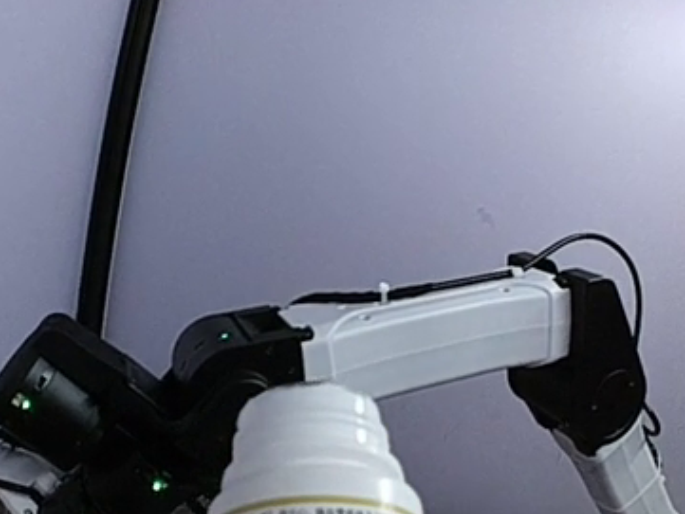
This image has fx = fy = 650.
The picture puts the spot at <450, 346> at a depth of 38 cm.
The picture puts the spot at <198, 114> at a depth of 85 cm.
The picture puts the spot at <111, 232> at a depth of 87 cm.
